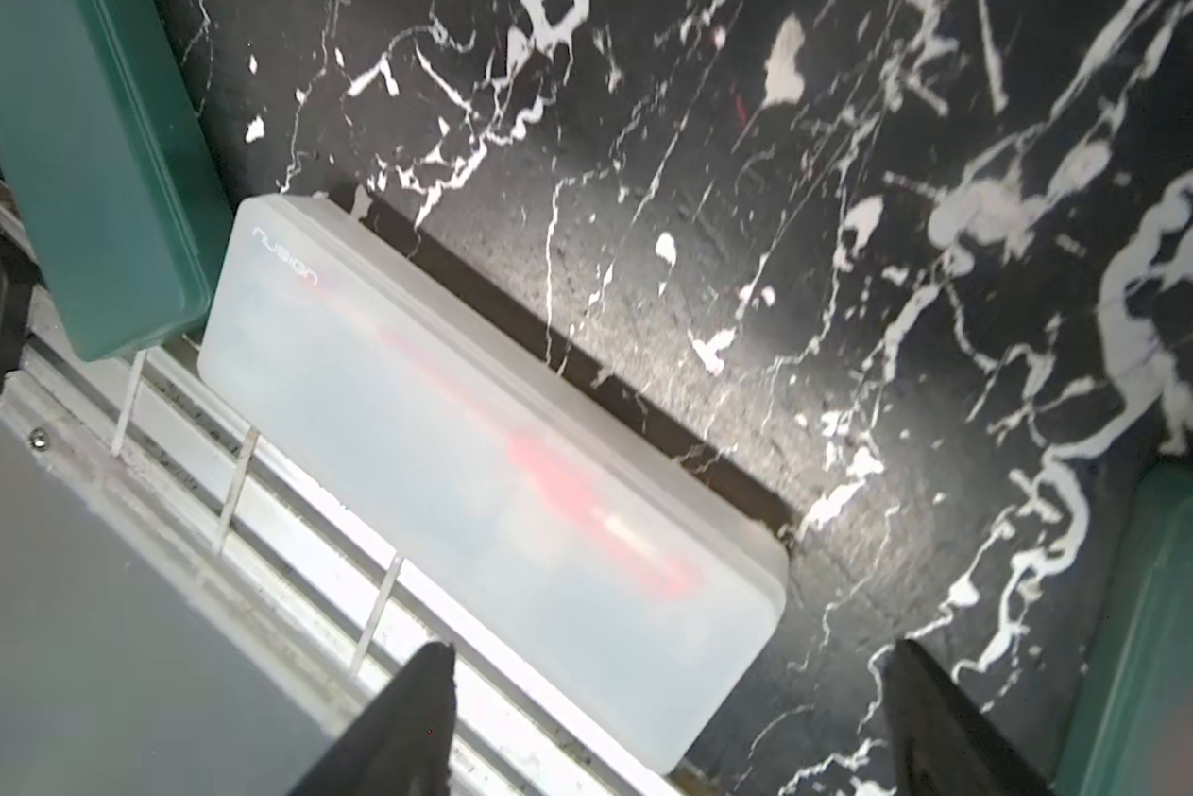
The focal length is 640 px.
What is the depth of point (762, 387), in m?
0.177
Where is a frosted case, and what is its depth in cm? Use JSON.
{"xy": [614, 571], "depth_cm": 17.3}
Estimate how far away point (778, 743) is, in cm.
19.4
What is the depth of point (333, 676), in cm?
24.8
